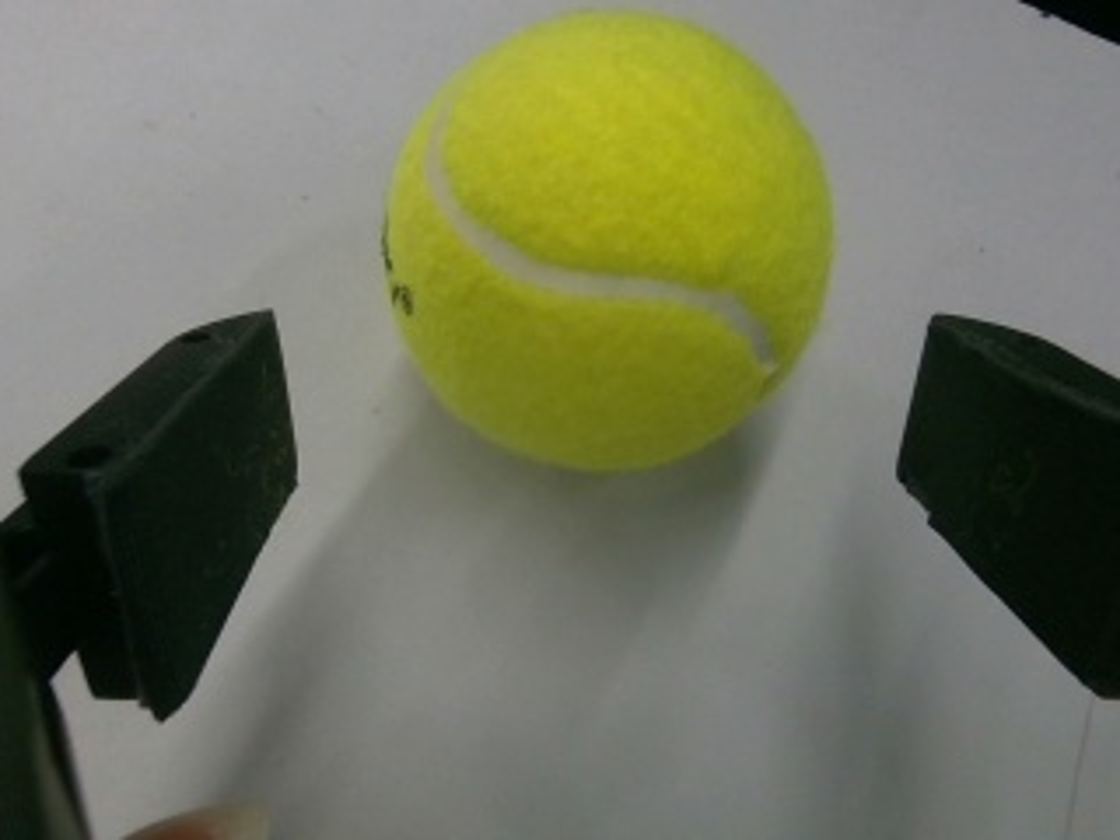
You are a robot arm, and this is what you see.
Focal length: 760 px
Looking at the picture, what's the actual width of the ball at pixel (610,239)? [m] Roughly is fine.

Approximately 0.06 m.

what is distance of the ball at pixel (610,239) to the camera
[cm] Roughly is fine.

Around 9 cm.

